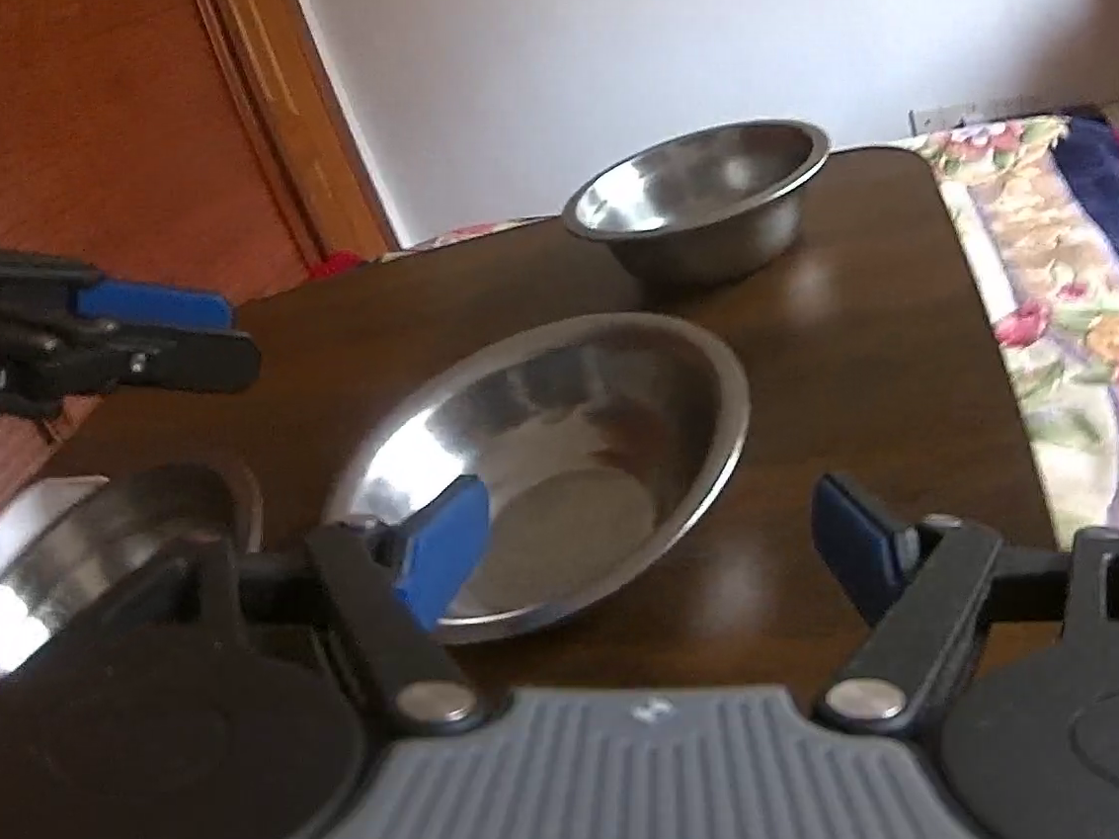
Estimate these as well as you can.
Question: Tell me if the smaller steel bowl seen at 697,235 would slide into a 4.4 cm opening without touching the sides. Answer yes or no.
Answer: no

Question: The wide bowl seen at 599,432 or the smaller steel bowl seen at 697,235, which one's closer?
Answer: wide bowl

